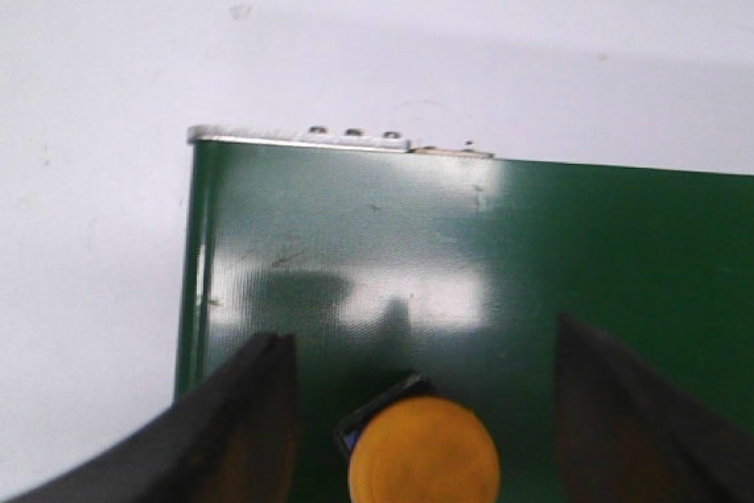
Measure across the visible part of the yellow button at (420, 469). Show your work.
Real span ≈ 3.7 cm
Edges: (351, 459), (498, 481)
Span in the image = √((498 - 351)² + (481 - 459)²) = 149 px
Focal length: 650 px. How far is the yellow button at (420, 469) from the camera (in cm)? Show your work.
Distance from the camera = focal length × real span / span in the image = 650 × 3.7 / 149 = 16.1 cm
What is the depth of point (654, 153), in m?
0.324
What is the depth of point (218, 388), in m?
0.096
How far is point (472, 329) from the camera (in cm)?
23.9
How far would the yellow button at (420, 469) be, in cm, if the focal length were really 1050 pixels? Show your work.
Distance from the camera = focal length × real span / span in the image = 1050 × 3.7 / 149 = 26.1 cm
